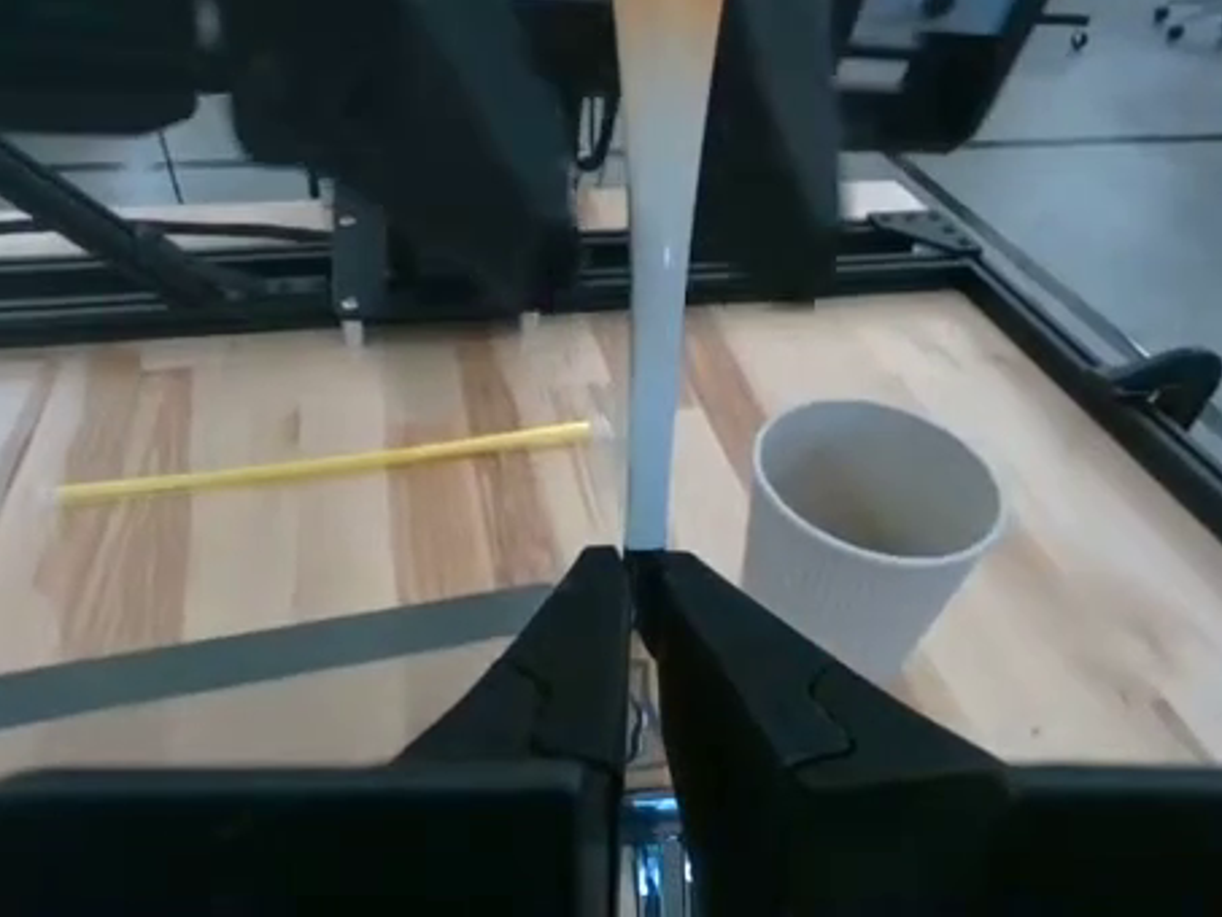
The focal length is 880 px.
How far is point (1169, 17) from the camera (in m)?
4.384
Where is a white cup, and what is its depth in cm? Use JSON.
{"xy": [875, 516], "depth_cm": 32.4}
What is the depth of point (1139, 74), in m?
3.692
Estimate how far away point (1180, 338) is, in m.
2.136
